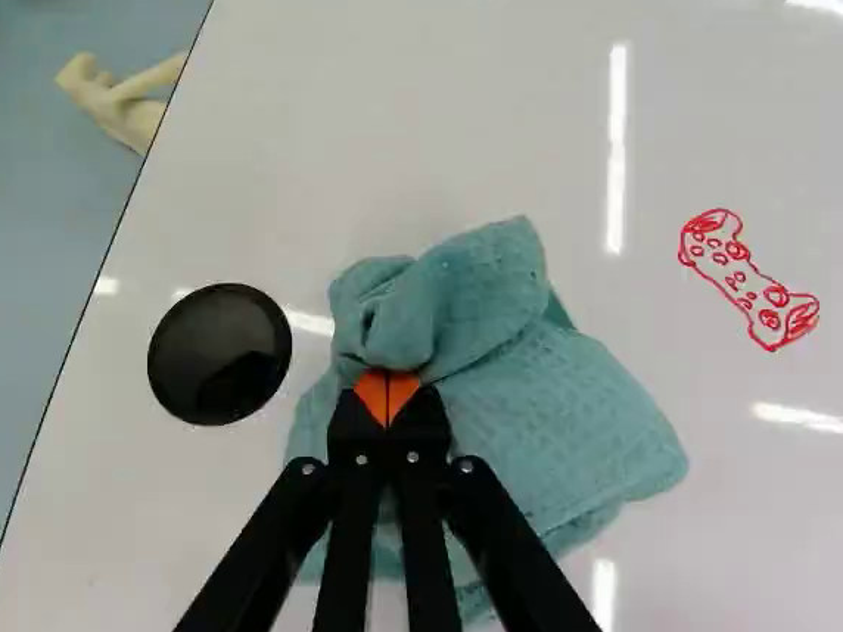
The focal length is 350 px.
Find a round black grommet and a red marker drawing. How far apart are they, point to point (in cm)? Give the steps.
Round black grommet: pixel (221, 355), depth: about 21.8 cm
Red marker drawing: pixel (752, 279), depth: about 22.6 cm
Gap across the image: about 34.8 cm
Depth gap = 22.6 - 21.8 = 0.8 cm
Distance = sqrt(gap across the image^2 + depth gap^2) = sqrt(34.8^2 + 0.8^2) = 34.8 cm
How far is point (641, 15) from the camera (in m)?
0.29
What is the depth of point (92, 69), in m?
1.12
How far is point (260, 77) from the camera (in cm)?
27.8
